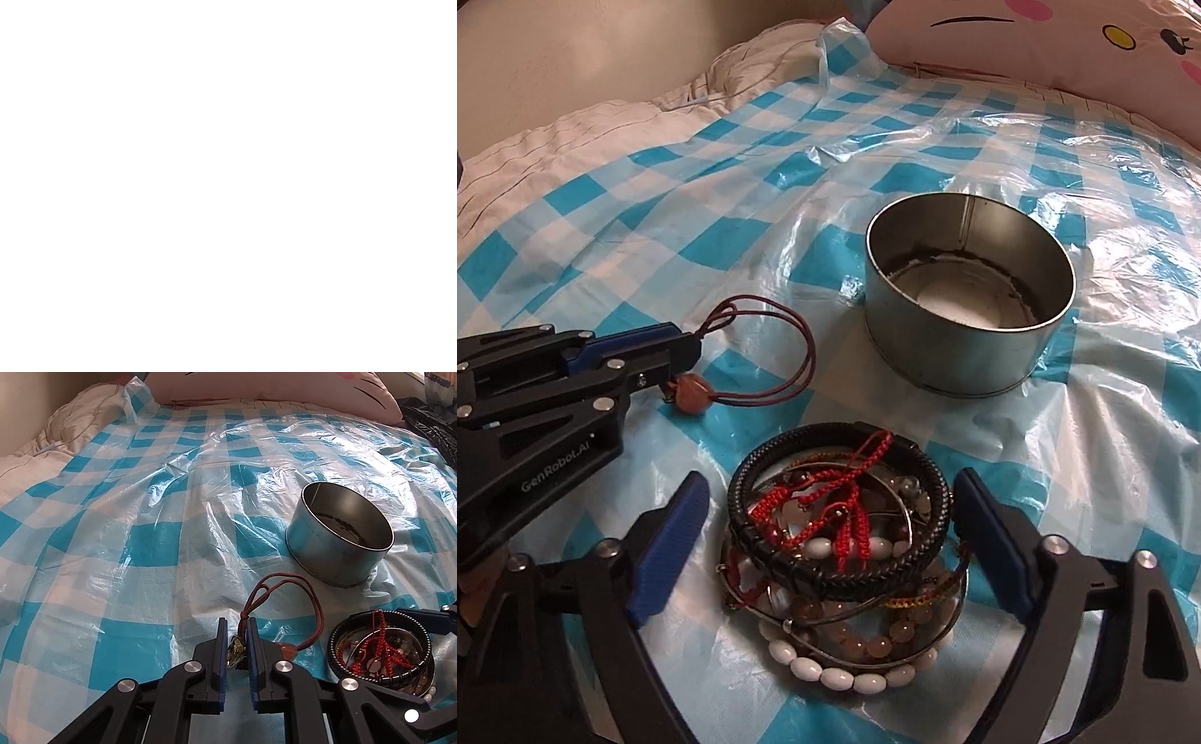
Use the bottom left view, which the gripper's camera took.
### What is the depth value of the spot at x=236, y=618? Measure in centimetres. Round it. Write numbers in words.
Fourteen centimetres.

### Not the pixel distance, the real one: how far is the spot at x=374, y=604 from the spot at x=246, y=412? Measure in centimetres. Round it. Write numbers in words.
Sixty-nine centimetres.

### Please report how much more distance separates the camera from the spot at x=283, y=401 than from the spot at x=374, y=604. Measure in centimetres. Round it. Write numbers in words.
Forty-eight centimetres.

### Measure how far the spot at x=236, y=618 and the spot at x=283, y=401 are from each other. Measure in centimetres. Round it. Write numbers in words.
Eighty-three centimetres.

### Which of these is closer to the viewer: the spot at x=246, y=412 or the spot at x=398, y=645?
The spot at x=398, y=645.

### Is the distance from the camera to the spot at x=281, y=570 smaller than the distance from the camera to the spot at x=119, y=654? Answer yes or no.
No.

